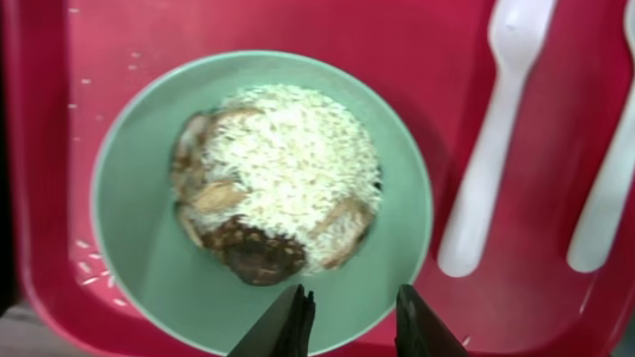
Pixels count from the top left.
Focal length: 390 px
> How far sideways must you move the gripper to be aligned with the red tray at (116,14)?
Best guess: 3.9in left.
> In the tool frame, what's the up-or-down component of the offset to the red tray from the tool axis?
Estimate: 2.3in up.
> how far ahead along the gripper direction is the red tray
I'd say 3.9in.
